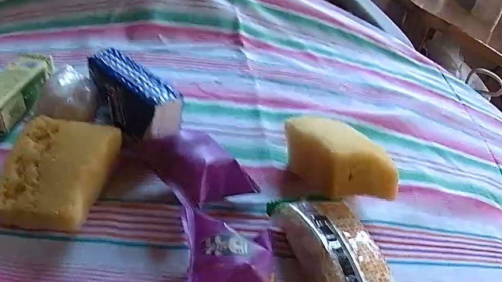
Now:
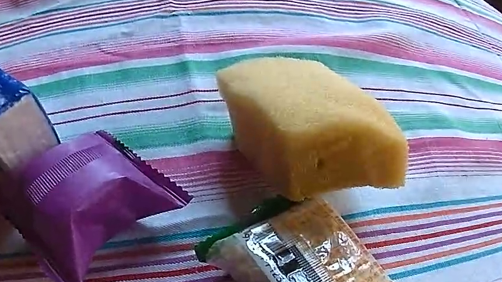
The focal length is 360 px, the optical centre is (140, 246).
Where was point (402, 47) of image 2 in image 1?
[404, 126]
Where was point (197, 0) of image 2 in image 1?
[266, 69]
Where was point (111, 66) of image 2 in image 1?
[205, 101]
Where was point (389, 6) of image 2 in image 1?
[401, 95]
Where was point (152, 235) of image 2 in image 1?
[233, 206]
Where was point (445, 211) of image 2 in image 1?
[421, 232]
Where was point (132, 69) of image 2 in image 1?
[221, 106]
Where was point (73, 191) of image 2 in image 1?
[202, 159]
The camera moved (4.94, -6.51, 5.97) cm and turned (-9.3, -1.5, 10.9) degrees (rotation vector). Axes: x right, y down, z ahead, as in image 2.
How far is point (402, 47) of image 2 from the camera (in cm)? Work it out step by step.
In image 1: (404, 126)
Lens distortion: too large to triangulate
Depth by eye ≈ 17.3 cm
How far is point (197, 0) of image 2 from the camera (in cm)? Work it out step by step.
In image 1: (266, 69)
Lens distortion: too large to triangulate
Depth by eye ≈ 19.7 cm
